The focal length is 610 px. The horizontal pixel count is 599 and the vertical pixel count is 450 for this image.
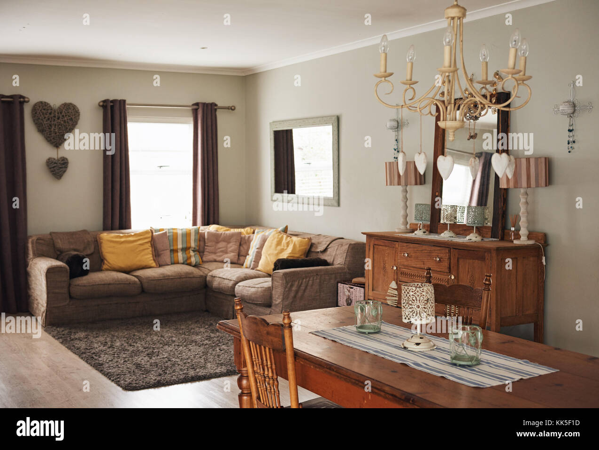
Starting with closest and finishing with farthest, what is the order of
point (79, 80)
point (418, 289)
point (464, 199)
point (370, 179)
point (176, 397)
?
point (418, 289) → point (176, 397) → point (464, 199) → point (370, 179) → point (79, 80)

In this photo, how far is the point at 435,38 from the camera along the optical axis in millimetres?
4987

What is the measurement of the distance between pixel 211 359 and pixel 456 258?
201cm

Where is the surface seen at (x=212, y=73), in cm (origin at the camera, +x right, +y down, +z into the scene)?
(-108, -188, 755)

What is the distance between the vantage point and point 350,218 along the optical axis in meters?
6.04

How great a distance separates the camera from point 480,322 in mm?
2805

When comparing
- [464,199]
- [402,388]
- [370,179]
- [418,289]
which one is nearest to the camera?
[402,388]

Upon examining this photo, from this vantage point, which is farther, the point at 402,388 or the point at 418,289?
the point at 418,289

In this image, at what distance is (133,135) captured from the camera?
7238 mm

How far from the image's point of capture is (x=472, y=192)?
4.66 meters

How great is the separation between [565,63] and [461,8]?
2.07 metres

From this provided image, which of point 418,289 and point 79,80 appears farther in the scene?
point 79,80

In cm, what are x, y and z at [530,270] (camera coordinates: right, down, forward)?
(157, 31, 413)

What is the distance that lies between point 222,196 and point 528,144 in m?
4.33

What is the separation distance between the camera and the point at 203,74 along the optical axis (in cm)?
753

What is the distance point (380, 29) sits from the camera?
5.30m

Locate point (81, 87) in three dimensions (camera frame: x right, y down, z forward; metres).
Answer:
(-2.45, -1.55, 6.82)

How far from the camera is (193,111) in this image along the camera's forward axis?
294 inches

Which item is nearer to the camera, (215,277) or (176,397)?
(176,397)

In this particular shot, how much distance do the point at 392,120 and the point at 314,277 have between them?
5.10 ft

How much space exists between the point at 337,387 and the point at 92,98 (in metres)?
5.71

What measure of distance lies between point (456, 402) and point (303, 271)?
365 centimetres

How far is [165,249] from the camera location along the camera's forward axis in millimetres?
6766
